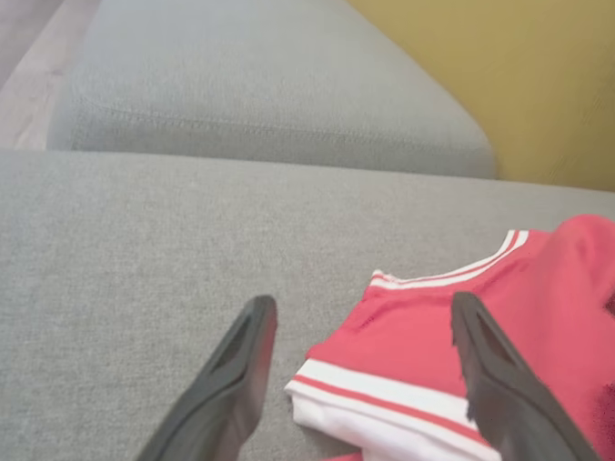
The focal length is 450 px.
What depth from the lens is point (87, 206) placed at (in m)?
0.271

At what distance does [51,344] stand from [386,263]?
0.170 m

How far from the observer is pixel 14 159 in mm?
313

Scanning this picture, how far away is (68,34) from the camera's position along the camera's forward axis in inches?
61.93

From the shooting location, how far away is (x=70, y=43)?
1.511m

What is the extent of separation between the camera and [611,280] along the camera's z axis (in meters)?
0.169

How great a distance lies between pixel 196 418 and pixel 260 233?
20.1 cm

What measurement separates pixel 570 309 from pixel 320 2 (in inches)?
37.33

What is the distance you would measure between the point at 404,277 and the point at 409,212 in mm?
85

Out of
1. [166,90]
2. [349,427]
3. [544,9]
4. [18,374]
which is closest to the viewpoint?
[349,427]

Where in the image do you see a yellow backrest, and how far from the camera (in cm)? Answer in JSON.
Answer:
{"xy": [578, 42], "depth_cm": 54.2}

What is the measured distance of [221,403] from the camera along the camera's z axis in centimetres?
7.7

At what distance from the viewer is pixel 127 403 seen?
0.170 m

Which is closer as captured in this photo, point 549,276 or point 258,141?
point 549,276

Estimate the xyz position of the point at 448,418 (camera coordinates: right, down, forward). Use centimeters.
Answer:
(4.7, 6.3, 14.1)

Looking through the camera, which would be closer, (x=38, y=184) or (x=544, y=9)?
(x=38, y=184)

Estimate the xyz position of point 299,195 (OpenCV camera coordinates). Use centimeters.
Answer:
(-0.5, -2.5, 32.3)

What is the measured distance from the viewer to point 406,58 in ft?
2.713
